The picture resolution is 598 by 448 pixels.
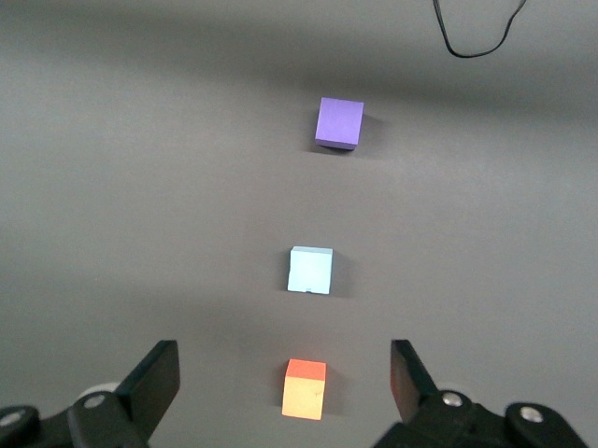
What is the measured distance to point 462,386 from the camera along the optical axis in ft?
1.911

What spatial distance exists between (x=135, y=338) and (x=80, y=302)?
11.5cm

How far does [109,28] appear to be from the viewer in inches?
23.52

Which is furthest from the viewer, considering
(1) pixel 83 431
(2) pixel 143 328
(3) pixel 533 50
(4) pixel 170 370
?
(2) pixel 143 328

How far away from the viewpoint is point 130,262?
0.618 metres

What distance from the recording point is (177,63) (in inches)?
23.29

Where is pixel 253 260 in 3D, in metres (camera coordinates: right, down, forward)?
(-0.079, 0.059, 0.600)

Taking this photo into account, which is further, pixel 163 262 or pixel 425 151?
pixel 163 262

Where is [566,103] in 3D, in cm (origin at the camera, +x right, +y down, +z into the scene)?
(40.5, -18.7, 54.6)

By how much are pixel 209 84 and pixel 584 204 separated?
620 mm

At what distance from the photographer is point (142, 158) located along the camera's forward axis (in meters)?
0.605

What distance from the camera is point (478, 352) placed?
57.9cm

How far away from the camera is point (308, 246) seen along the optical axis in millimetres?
591

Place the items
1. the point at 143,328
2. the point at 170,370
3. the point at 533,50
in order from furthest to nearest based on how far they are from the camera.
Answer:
the point at 143,328, the point at 533,50, the point at 170,370

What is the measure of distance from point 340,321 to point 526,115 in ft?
1.428

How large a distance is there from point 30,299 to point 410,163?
2.287 ft

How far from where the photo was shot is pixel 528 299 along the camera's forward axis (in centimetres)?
56.7

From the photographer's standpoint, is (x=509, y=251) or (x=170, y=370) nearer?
(x=170, y=370)

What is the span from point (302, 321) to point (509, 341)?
334 mm

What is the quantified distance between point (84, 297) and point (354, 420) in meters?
0.511

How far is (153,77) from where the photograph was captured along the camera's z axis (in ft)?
1.956

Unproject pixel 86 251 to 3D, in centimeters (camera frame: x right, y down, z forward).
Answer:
(-37.3, 4.5, 62.3)

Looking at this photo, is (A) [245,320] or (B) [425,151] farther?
(A) [245,320]
